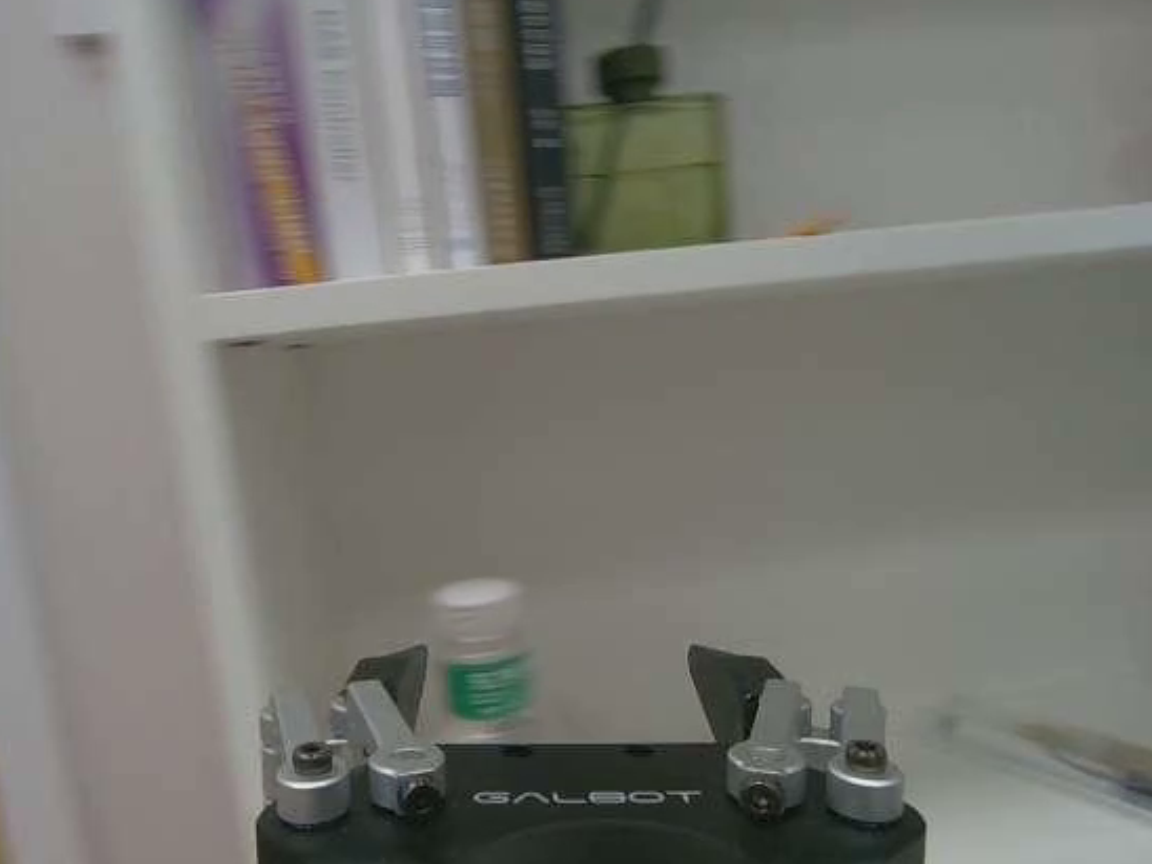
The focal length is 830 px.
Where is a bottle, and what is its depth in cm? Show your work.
Pixel: (484, 654)
Edges: (442, 665), (530, 656)
Size in the image = √((530 - 442)² + (665 - 656)²) = 88 px
True size ≈ 3.8 cm
Depth = focal length × true size / size in the image = 830 × 3.8 / 88 = 35.8 cm
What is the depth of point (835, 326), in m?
0.55
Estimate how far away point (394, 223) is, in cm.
35.5
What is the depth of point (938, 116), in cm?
53.0
